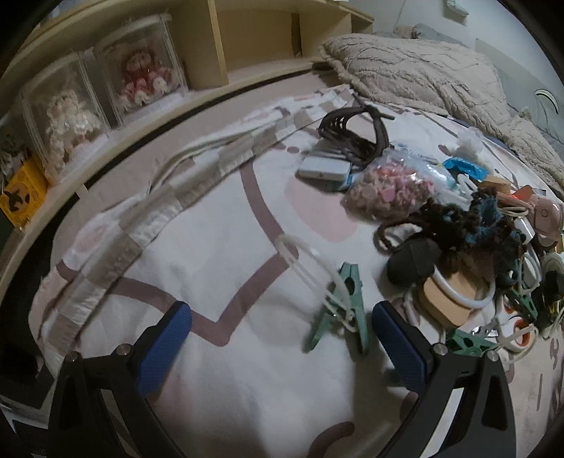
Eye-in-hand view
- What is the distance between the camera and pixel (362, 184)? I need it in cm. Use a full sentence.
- The z-distance from the camera to pixel (362, 184) is 14.3 centimetres.
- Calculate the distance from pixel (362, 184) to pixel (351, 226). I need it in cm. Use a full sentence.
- Between pixel (362, 184) and pixel (351, 226), the distance is 3.2 centimetres.
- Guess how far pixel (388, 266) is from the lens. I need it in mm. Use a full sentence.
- From where the picture was taken, pixel (388, 266) is about 125 millimetres away.
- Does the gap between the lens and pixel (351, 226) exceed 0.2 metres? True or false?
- false
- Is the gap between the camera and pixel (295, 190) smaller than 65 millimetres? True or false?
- false
